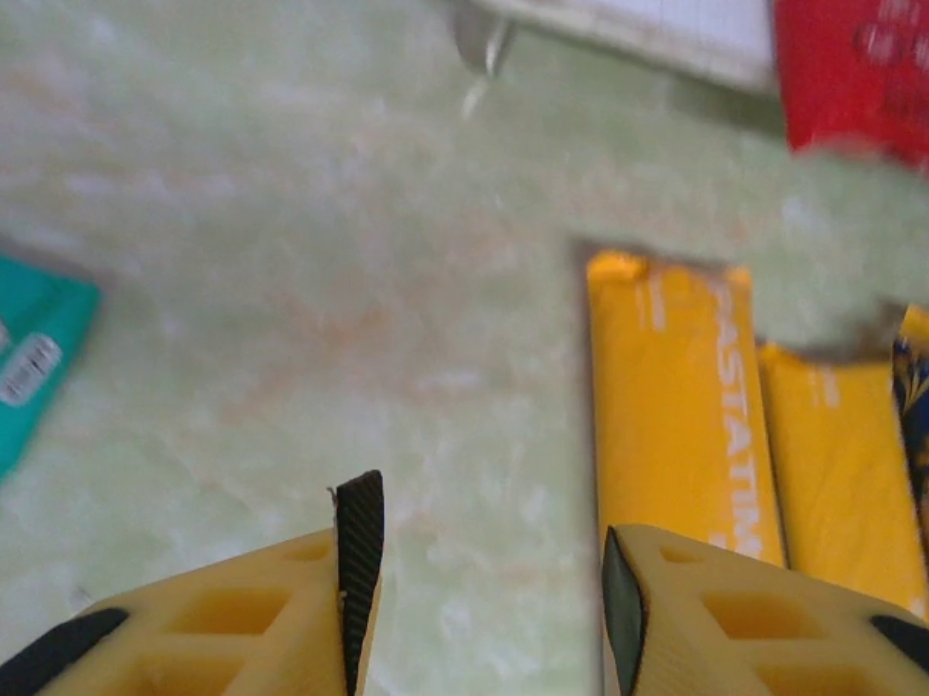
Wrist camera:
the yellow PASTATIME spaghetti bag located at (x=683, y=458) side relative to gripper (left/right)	Right
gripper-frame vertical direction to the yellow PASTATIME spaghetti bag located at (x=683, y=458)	Down
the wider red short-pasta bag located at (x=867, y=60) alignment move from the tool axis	Right by 15 cm, then up by 5 cm
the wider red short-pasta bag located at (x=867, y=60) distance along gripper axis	20 cm
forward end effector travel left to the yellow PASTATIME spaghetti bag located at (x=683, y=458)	11 cm
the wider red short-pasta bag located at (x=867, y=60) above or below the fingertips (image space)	Above
